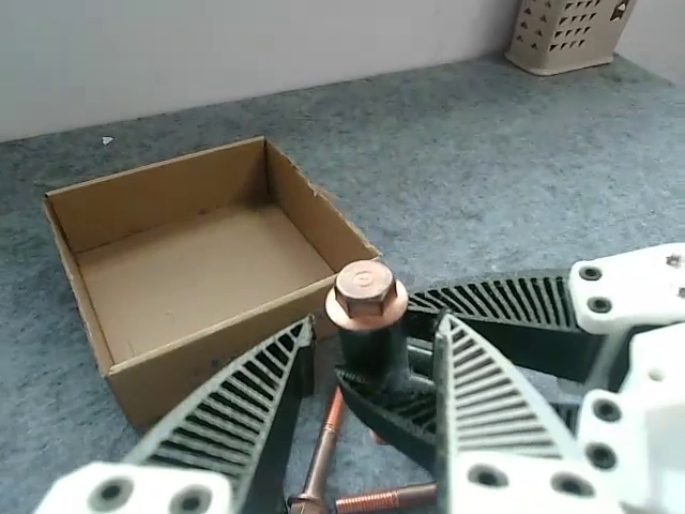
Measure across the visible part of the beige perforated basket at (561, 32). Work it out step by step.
Physical span ≈ 13.9 cm
Edge pixels: (513, 38), (620, 38)
Apparent span = 620 - 513 = 107 px
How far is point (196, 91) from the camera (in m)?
0.473
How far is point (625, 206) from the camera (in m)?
0.418
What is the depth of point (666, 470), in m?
0.092
